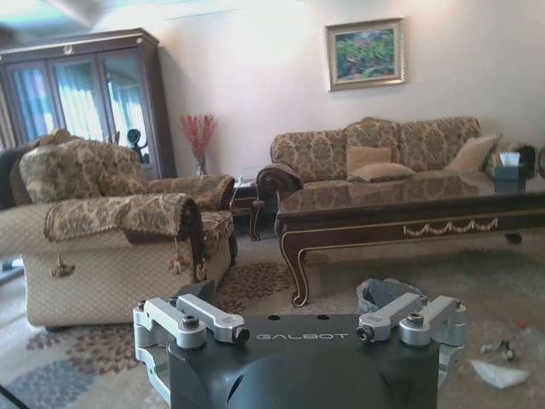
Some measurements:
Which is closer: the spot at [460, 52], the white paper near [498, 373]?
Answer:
The white paper near [498, 373]
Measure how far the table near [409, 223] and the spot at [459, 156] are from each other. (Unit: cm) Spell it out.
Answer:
One hundred eighty-nine centimetres
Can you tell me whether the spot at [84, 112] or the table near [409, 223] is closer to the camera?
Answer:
The table near [409, 223]
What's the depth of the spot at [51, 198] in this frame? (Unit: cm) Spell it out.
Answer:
One hundred fifty-seven centimetres
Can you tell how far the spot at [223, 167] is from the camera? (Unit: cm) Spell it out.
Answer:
Three hundred seventy-nine centimetres
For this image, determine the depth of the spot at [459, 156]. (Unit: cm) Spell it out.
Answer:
Three hundred twelve centimetres
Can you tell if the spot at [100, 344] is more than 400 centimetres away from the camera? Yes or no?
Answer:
No
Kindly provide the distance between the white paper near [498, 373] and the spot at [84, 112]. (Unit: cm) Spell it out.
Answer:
Three hundred ninety-five centimetres
